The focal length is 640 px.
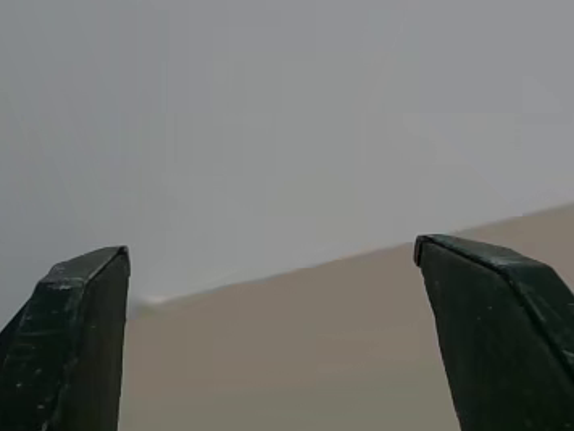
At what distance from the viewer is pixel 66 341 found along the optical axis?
65 millimetres

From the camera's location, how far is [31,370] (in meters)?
0.062

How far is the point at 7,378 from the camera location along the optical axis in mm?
61

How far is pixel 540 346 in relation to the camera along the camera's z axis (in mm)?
71

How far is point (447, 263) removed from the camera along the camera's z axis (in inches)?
3.82

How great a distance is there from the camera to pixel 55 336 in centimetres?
6.5
